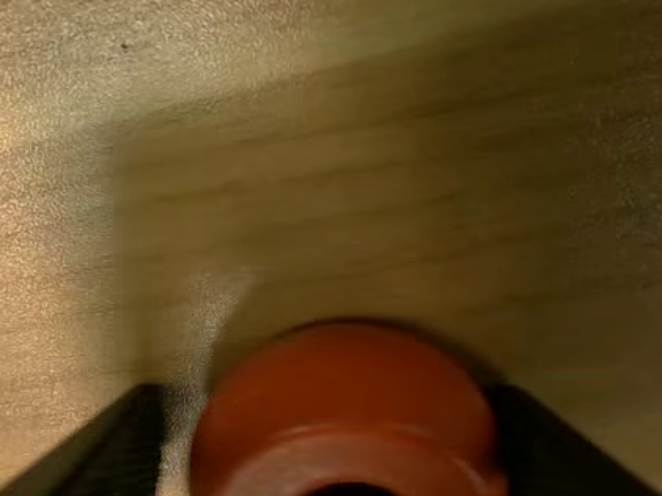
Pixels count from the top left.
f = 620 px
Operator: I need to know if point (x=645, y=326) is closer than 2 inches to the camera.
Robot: No
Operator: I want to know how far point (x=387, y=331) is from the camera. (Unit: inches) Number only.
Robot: 3.3
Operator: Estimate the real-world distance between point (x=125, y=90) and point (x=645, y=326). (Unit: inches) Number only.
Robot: 3.0
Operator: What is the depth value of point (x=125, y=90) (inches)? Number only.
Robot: 2.8
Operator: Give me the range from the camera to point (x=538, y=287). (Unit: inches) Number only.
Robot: 3.3
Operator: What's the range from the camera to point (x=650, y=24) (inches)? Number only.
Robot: 2.7
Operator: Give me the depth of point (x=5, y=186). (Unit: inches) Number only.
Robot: 3.0
